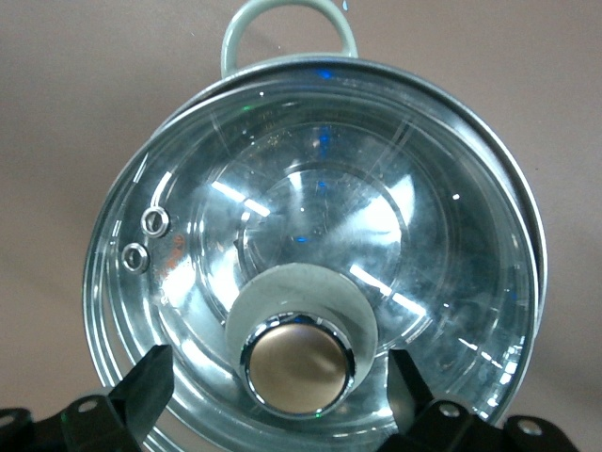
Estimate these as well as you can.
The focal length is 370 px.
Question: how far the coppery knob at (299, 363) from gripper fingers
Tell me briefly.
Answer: From the end effector fingertips to the coppery knob at (299, 363) it is 3.8 cm.

